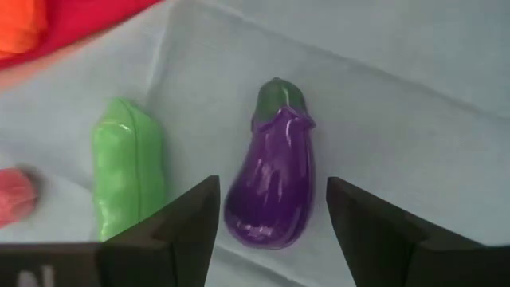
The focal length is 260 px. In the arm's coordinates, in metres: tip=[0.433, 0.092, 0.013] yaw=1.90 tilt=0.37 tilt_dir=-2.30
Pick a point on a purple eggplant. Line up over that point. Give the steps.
Purple eggplant: at (271, 179)
Where the gripper would land: (279, 186)
Error right in the image ~ -0.002 m
Error up in the image ~ 0.004 m
Image right, in the arm's axes = (cos(yaw), sin(yaw)) = (cos(1.90), sin(1.90)) = (-0.323, 0.946)
Image up, in the arm's axes = (-sin(yaw), cos(yaw)) = (-0.946, -0.323)
Move = error right * image right + error up * image up = -0.002 * (-0.323, 0.946) + 0.004 * (-0.946, -0.323) = (-0.003, -0.003) m
Target = tip + move = (0.433, 0.092) + (-0.003, -0.003) = (0.430, 0.089) m
Length of the move = sqrt((-0.003)**2 + (-0.003)**2) = 0.004 m
Already lined up (within 0.02 m)? 0.004 < 0.02, so yes
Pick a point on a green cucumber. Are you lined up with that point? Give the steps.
Green cucumber: at (127, 163)
Where the gripper would land: (279, 186)
Error right in the image ~ -0.068 m
Error up in the image ~ 0.008 m
Image right, in the arm's axes = (cos(yaw), sin(yaw)) = (cos(1.90), sin(1.90)) = (-0.323, 0.946)
Image up, in the arm's axes = (-sin(yaw), cos(yaw)) = (-0.946, -0.323)
Move = error right * image right + error up * image up = -0.068 * (-0.323, 0.946) + 0.008 * (-0.946, -0.323) = (0.014, -0.067) m
Target = tip + move = (0.433, 0.092) + (0.014, -0.067) = (0.447, 0.025) m
Length of the move = sqrt(0.014**2 + (-0.067)**2) = 0.068 m
Lined up (within 0.02 m)? 0.068 >= 0.02, so no
